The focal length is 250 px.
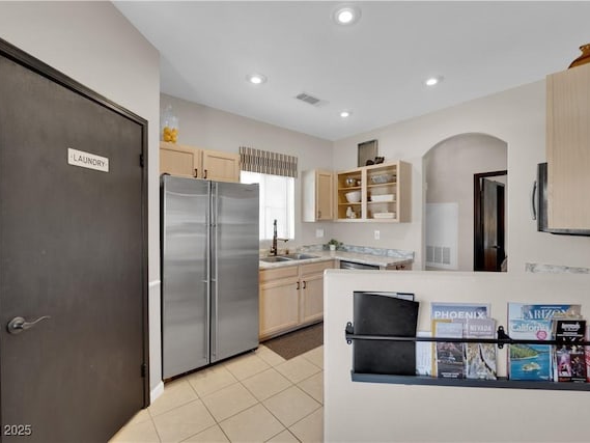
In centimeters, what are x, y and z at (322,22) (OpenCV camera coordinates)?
(20, -136, 171)

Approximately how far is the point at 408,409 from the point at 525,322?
58cm

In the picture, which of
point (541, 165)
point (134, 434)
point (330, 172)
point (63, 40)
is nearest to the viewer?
point (63, 40)

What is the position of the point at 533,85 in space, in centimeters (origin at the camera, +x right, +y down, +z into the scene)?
(232, -132, 234)

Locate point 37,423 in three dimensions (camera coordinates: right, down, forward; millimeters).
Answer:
(-1217, 962, 1245)

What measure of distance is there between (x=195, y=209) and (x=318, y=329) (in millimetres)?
2205

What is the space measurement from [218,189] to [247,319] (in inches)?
53.6

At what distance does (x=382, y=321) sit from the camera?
100cm

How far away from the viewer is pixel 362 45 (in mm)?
1913

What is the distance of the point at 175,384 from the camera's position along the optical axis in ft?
7.24

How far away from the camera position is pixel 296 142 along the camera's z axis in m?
3.96

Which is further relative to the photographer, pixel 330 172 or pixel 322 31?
pixel 330 172

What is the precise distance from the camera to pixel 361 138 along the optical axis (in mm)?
3977

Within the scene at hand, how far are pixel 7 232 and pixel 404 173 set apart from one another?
3.55 m

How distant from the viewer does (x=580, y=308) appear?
35.3 inches

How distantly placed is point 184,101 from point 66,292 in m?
2.32

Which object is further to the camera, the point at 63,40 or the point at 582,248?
the point at 582,248

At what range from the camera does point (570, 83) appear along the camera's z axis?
0.88 meters

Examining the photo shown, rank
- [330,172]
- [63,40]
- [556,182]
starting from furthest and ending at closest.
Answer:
[330,172] → [63,40] → [556,182]

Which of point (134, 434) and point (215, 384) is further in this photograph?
point (215, 384)

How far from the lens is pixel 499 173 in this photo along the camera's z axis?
140 inches

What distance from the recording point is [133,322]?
1.83 metres

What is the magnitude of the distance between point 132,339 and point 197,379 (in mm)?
786
